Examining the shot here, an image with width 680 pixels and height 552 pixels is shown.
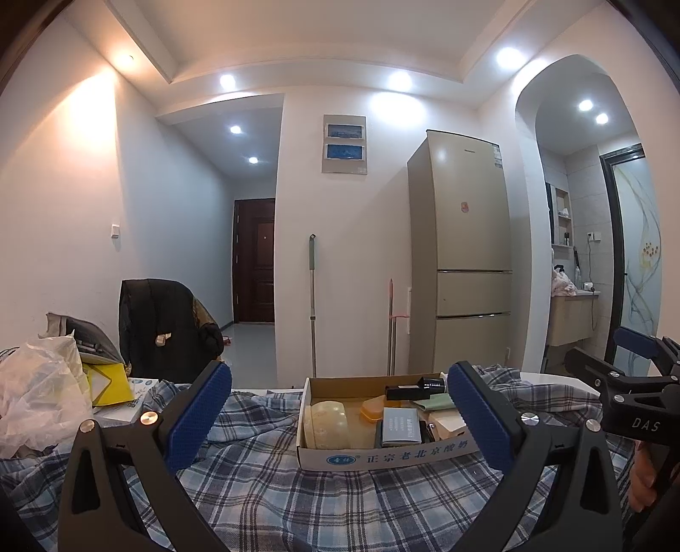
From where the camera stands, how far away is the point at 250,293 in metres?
4.221

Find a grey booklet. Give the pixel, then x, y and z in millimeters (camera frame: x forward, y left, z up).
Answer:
[400, 431], at (275, -74, -174)

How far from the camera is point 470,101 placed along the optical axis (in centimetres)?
163.3

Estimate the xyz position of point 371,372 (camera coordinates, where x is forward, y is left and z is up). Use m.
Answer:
(1.775, -0.222, -0.604)

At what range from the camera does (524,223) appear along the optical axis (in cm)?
142.4

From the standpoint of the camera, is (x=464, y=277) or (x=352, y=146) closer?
(x=464, y=277)

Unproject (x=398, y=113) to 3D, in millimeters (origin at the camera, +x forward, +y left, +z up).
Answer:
(1694, -458, 1370)

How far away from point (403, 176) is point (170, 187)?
223.2 centimetres

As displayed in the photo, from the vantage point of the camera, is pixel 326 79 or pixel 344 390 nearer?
pixel 344 390

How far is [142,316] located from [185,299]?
280mm

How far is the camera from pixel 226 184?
370.4 cm

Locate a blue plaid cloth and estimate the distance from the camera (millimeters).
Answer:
(297, 502), 190 millimeters

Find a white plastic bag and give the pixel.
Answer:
(39, 394)

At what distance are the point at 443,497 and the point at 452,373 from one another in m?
0.201

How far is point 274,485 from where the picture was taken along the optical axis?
0.212 meters

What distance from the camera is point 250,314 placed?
4241 millimetres

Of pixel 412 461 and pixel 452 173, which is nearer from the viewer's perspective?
pixel 412 461

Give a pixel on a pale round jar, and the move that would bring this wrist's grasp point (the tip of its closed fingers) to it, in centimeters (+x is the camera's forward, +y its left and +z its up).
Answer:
(325, 425), offset (11.8, 1.5, -11.2)

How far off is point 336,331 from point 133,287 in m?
1.318

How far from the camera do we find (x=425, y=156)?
1.335m

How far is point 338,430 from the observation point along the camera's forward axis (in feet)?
0.811

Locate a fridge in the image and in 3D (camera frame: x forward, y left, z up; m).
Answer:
[466,254], at (1.284, -0.678, 0.174)

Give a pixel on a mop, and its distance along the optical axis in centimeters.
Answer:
[312,305], 172.2 centimeters
